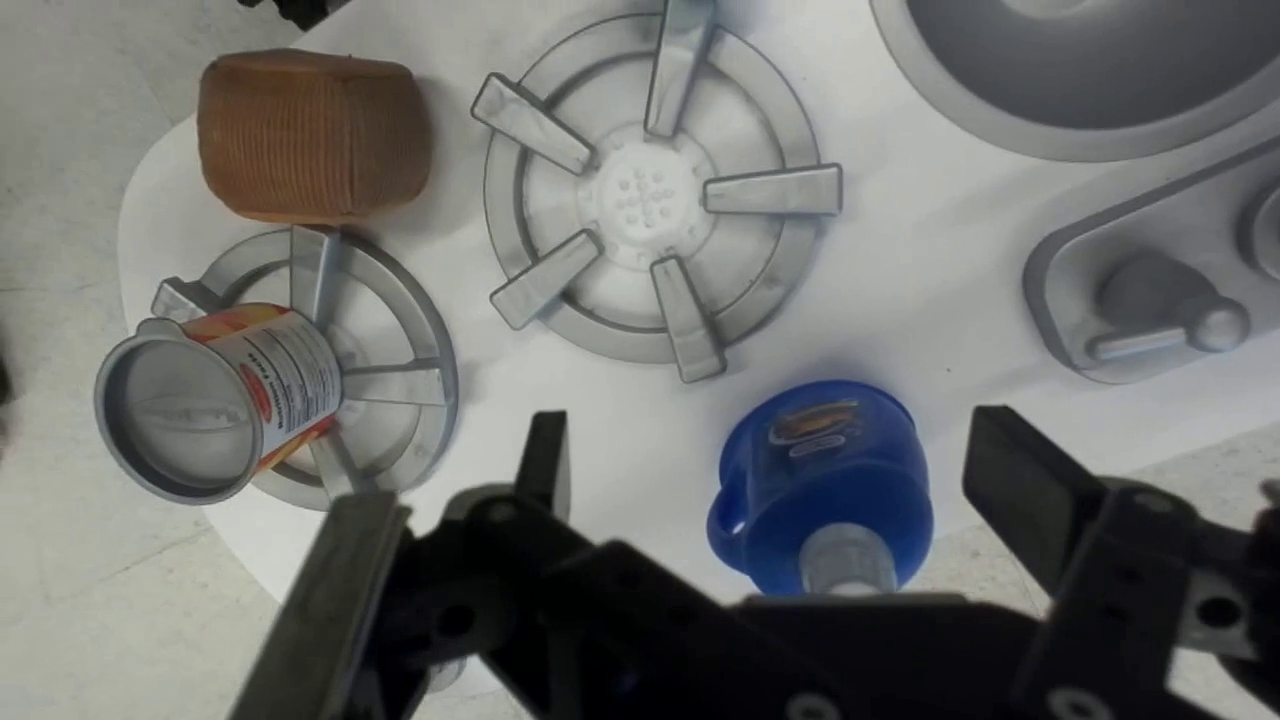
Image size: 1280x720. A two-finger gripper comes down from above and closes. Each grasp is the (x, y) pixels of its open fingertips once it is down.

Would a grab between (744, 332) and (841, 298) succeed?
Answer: No

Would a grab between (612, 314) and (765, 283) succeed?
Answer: Yes

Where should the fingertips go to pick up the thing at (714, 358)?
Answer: [[646, 324], [738, 295]]

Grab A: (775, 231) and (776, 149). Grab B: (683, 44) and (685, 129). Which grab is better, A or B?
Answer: A

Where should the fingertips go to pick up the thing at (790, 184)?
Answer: [[769, 137], [771, 243]]

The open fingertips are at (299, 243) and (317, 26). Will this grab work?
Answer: Yes

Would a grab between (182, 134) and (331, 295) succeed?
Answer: No

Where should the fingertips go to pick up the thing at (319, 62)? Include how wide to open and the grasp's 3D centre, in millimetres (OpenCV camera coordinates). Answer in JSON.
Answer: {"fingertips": [[309, 243], [320, 28]], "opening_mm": 77, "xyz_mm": [-120, -82, 270]}

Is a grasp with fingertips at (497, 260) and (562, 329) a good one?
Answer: Yes

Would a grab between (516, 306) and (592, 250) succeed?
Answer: No

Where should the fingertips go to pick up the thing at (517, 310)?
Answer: [[524, 237], [582, 319]]

